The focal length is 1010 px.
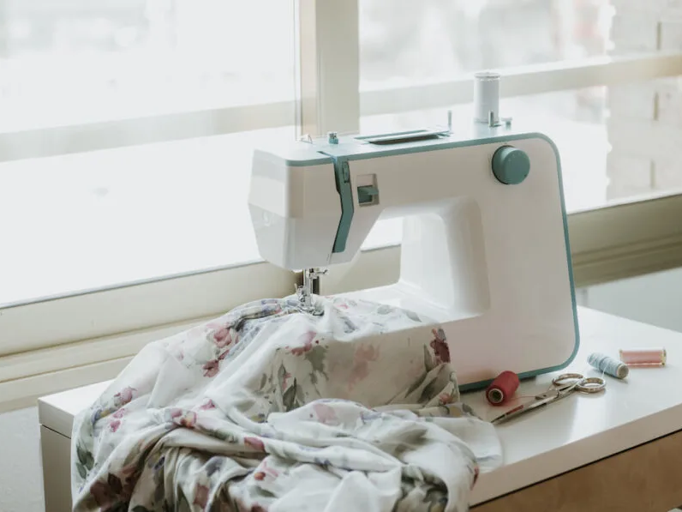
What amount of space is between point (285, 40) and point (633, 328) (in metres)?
0.78

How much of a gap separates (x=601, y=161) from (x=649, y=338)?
2.77 feet

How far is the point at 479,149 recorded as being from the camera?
129cm

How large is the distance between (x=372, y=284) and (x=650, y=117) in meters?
0.84

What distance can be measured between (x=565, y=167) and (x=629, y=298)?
1.07 feet

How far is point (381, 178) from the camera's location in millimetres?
1233

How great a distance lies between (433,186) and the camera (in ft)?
4.15

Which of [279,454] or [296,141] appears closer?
[279,454]

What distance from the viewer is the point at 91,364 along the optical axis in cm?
166

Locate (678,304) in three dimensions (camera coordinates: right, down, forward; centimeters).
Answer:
(76, 11, 231)

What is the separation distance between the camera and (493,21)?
205cm

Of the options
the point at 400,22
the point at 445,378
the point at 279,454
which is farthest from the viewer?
the point at 400,22

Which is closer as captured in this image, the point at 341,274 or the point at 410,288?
the point at 410,288

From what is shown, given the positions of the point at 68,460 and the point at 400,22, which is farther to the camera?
the point at 400,22

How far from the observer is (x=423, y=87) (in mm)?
1976

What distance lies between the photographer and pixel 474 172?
1.29 m

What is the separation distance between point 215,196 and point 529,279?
2.21ft

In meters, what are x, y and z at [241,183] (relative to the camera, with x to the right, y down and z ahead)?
(-0.18, -0.13, 1.83)

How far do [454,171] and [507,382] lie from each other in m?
0.28

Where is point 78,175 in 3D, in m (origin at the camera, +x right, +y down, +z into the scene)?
(-0.44, -0.13, 1.67)

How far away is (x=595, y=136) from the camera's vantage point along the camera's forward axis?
226 centimetres

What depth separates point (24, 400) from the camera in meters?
1.60

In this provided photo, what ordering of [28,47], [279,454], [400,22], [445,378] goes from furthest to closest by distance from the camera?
[400,22] > [28,47] > [445,378] > [279,454]
